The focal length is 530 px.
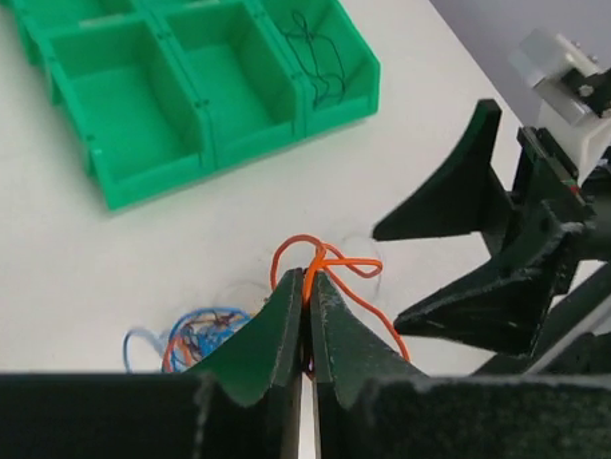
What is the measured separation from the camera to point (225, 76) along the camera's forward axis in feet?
2.140

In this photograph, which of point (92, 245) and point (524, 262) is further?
point (92, 245)

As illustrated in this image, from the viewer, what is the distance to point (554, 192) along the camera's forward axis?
0.270 m

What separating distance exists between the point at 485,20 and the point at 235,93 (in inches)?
18.46

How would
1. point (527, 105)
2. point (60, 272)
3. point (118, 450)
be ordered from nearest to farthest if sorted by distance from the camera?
point (118, 450) → point (60, 272) → point (527, 105)

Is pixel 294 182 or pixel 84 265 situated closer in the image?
pixel 84 265

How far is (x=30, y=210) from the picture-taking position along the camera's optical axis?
0.517 m

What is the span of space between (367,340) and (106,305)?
46.3cm

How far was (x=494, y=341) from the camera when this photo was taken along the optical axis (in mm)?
303

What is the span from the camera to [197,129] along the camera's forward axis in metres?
0.543

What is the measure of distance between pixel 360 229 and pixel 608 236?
1.184 feet

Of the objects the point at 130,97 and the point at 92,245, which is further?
the point at 130,97

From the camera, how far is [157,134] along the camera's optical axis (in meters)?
0.589

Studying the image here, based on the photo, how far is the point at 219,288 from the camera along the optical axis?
1.805 feet

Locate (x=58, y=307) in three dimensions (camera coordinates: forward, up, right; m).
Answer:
(0.491, -0.072, -0.231)

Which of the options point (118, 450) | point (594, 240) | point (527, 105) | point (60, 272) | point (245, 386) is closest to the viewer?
point (118, 450)

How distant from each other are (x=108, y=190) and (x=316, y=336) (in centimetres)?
45.3

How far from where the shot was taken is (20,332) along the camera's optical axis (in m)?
0.473

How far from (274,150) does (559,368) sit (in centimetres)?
43.0

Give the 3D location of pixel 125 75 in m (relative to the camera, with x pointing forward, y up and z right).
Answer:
(0.604, 0.178, -0.209)

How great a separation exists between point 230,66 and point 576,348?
0.523 meters

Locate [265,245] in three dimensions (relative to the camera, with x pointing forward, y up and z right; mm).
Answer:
(587, -18, -45)

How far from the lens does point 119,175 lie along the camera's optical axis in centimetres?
55.7
